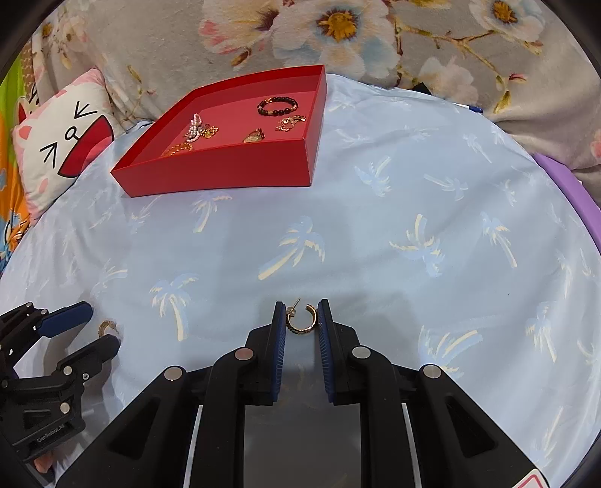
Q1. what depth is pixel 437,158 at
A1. 8.3 in.

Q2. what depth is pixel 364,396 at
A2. 2.5 in.

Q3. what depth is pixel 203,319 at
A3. 5.1 in.

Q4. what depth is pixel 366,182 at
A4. 7.7 in.

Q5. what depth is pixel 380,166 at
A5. 8.1 in.

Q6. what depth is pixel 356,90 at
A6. 11.9 in.

